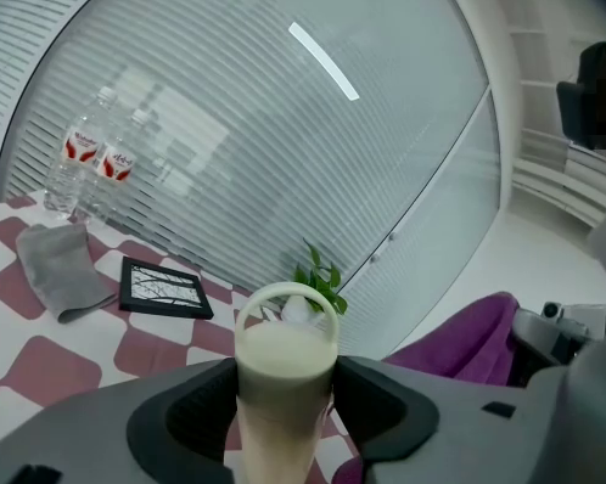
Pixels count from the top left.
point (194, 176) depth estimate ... 35 centimetres
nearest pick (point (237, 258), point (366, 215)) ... point (237, 258)
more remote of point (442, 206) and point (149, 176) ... point (442, 206)
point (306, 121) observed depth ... 41 centimetres
